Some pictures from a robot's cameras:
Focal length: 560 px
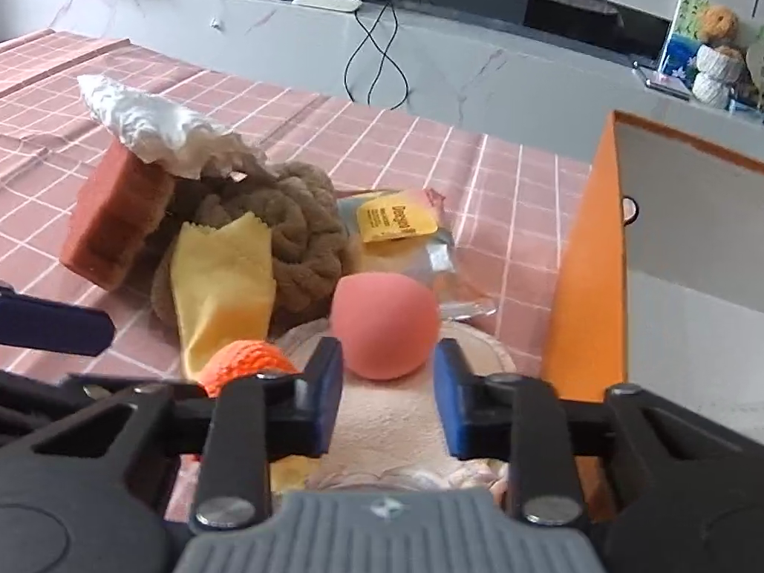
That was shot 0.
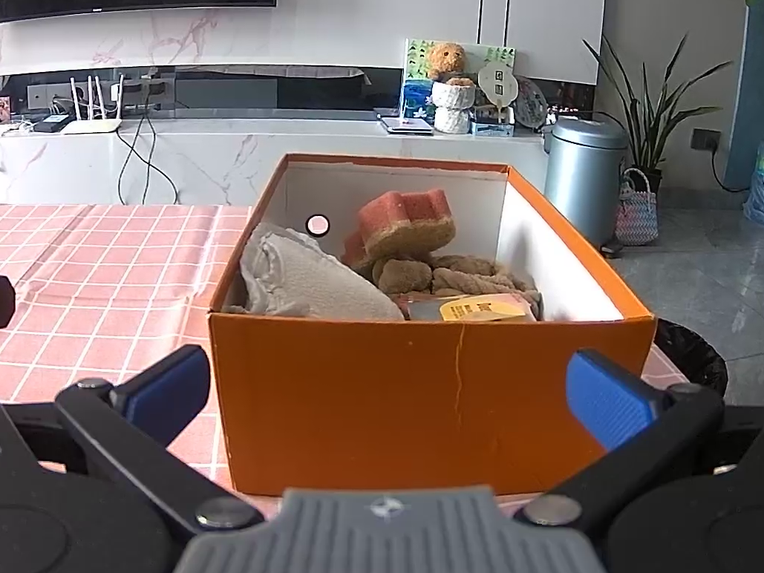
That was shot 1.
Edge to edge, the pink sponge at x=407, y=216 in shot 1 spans 0.076 m.
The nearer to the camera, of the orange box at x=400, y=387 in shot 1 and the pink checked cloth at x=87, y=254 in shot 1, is the orange box.
